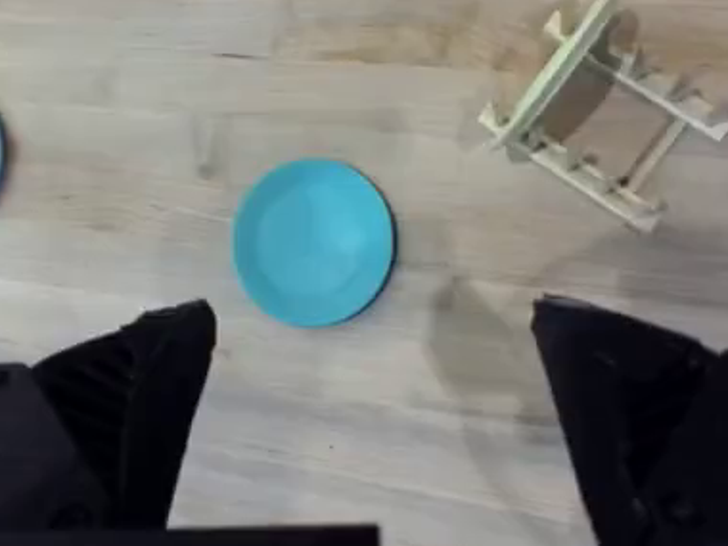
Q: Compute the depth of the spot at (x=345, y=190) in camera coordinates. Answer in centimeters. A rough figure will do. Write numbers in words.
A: Forty-seven centimetres
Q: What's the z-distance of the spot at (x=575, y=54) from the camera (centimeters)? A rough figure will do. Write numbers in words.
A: Thirty-five centimetres
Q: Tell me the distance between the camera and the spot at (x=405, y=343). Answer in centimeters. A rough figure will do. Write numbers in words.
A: Forty-seven centimetres
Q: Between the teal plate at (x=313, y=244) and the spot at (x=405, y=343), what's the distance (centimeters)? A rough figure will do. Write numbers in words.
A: Nine centimetres
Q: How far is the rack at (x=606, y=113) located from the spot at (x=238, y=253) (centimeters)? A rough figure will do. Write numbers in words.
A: Twenty-six centimetres
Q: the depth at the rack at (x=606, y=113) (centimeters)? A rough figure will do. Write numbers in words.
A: Forty-four centimetres
